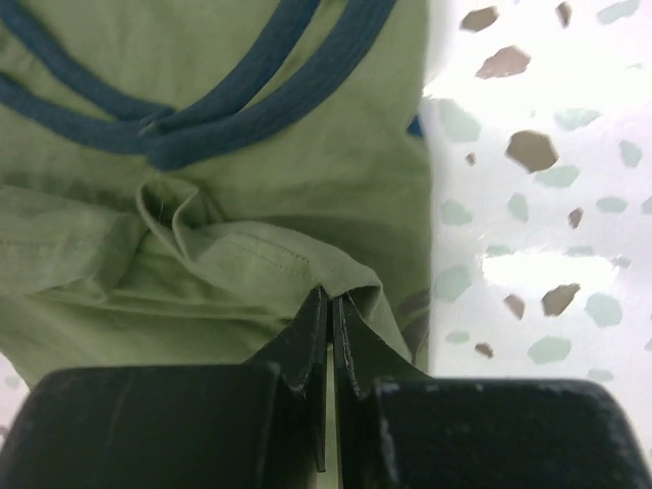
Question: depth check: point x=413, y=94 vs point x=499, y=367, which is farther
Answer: point x=499, y=367

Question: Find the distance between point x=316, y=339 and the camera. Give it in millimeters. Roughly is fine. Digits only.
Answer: 95

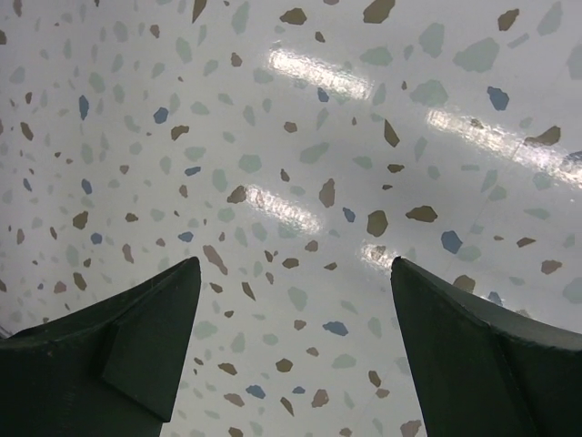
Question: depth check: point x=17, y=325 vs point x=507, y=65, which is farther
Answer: point x=17, y=325

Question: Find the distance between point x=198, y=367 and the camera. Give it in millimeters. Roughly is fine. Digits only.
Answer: 333

